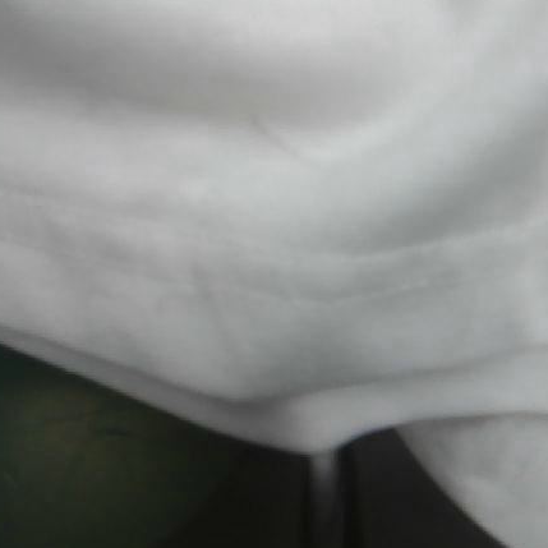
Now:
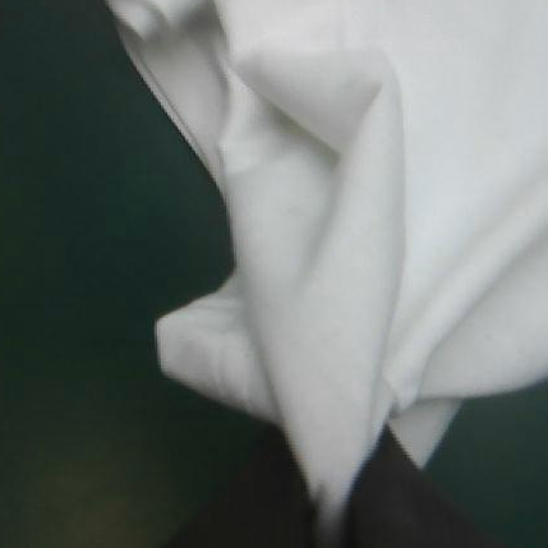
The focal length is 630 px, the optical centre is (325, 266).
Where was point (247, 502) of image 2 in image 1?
on the gripper
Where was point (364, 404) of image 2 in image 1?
moved
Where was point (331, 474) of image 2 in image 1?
moved
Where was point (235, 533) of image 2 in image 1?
on the gripper
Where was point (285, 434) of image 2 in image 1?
on the gripper
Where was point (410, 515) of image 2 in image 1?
on the gripper
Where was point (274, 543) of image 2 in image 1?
on the gripper
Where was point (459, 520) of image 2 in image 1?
on the gripper
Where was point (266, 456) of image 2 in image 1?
on the gripper
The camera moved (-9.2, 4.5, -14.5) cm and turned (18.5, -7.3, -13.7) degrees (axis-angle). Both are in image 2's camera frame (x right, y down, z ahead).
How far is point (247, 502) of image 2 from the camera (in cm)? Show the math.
Same point in image 1: it moves with the camera, so can't triangulate
Depth: about 7.8 cm
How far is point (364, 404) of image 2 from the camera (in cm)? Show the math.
Same point in image 1: it moved, so can't triangulate
Depth: about 10.8 cm
